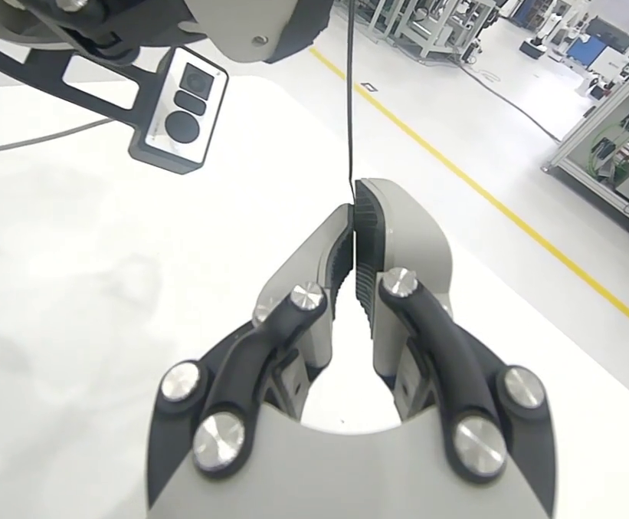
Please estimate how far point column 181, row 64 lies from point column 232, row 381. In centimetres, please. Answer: The real-world distance between point column 181, row 64 and point column 232, row 381 is approximately 19.2 centimeters.
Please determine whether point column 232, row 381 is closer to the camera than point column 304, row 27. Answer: yes
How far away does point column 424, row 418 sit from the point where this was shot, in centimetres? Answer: From where the picture was taken, point column 424, row 418 is about 6.7 centimeters away.
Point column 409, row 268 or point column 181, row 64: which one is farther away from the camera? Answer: Depth comparison of point column 409, row 268 and point column 181, row 64: the farther is point column 181, row 64.
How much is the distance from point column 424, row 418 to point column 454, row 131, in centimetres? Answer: Measured point to point, point column 424, row 418 and point column 454, row 131 are 302.4 centimeters apart.
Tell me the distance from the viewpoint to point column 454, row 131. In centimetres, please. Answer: In this image, the depth of point column 454, row 131 is roughly 262.6 centimeters.
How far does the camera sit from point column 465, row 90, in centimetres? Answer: Point column 465, row 90 appears at a camera distance of 344.3 centimeters.
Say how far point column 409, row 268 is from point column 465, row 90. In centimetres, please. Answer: The distance from point column 409, row 268 to point column 465, row 90 is 421.7 centimeters.
